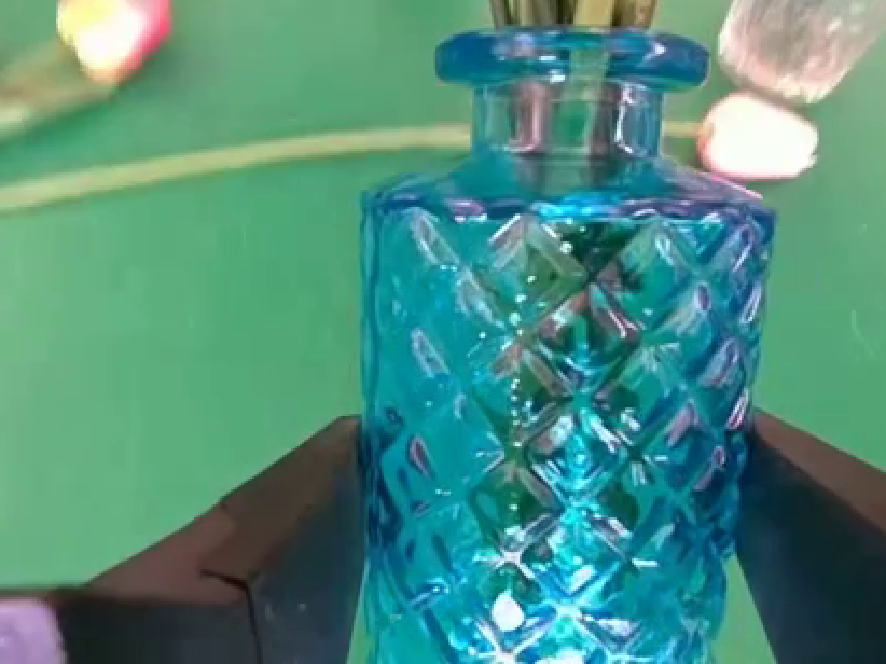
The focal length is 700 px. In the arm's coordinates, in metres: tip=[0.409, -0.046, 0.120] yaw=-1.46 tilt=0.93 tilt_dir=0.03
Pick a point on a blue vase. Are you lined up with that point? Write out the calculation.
Blue vase: at (568, 259)
Going straight down, the gripper lands at: (531, 449)
Error right in the image ≈ -0.005 m, after correcting for the viewing angle (in raw pixels, the point is right of the landing spot)
Error up in the image ≈ 0.005 m
Image right, in the arm's axes = (cos(yaw), sin(yaw)) = (cos(-1.46), sin(-1.46)) = (0.111, -0.994)
Image up, in the arm's axes = (-sin(yaw), cos(yaw)) = (0.994, 0.111)
Move = error right × image right + error up × image up = -0.005 × (0.111, -0.994) + 0.005 × (0.994, 0.111) = (0.004, 0.006) m
New position = tip + move = (0.409, -0.046) + (0.004, 0.006) = (0.413, -0.040) m
Length of the move = √(0.004² + 0.006²) = 0.007 m
Lined up (within 0.02 m)? 0.007 < 0.02, so yes
